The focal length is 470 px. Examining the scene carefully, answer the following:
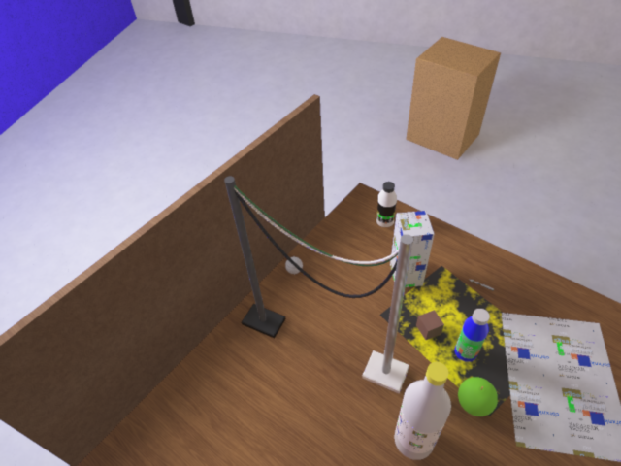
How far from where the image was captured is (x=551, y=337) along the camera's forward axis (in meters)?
1.036

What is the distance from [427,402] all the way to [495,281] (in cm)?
51.6

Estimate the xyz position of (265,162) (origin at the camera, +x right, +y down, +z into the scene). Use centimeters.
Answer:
(-11.8, -18.4, 122.4)

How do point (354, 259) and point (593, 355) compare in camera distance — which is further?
point (354, 259)

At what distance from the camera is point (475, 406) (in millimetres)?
892

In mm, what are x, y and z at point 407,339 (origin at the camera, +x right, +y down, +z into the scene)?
(217, 239, 1051)

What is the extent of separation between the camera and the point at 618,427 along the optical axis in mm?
904

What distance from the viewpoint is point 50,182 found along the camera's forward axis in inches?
98.56

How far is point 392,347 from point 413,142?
1.852 m

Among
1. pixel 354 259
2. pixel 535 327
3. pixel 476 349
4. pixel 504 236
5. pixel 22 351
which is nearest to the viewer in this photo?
pixel 22 351

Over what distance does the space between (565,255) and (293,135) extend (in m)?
1.404

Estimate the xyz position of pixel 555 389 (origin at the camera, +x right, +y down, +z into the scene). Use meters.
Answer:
(0.502, 0.321, 0.959)

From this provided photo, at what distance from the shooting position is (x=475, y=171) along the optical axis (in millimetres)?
2388

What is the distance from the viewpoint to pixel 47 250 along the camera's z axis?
218.0cm

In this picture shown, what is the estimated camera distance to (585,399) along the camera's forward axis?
943 millimetres

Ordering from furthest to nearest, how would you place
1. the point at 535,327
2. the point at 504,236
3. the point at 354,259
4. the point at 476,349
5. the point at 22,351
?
the point at 504,236 > the point at 354,259 > the point at 535,327 > the point at 476,349 > the point at 22,351

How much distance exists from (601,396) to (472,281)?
1.143 ft

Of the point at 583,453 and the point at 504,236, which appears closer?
the point at 583,453

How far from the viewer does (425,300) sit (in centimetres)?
111.6

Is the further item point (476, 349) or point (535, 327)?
point (535, 327)

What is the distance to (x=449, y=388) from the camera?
973mm

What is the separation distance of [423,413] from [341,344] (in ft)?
1.095

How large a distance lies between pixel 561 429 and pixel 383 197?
0.632m
